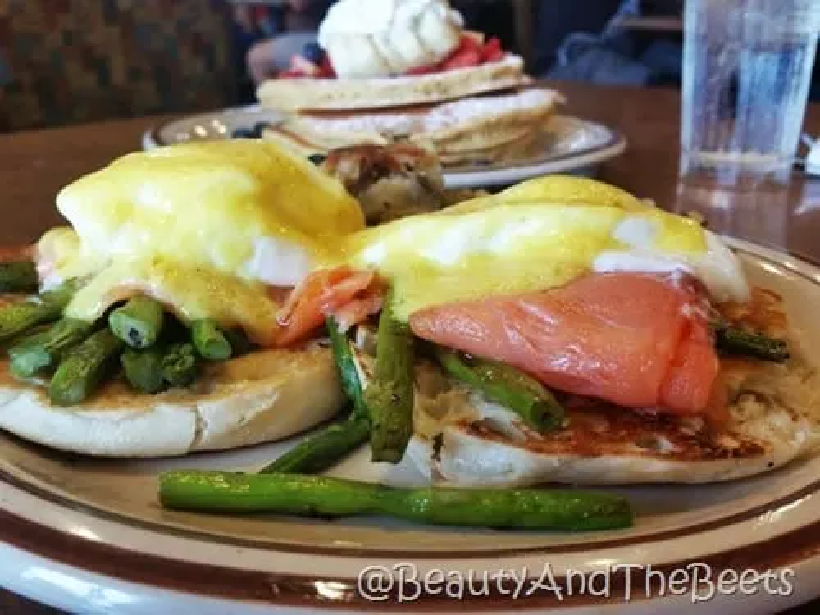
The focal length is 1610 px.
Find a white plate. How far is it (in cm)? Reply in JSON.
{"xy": [560, 154], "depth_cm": 67.7}
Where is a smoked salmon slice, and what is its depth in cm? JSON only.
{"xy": [594, 338], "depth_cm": 40.5}
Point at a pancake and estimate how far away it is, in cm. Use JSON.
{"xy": [428, 125], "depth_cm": 73.1}
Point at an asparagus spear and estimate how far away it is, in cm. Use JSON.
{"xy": [392, 501], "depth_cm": 38.0}
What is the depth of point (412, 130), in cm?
73.1
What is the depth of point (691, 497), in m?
0.392
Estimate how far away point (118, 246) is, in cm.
45.2
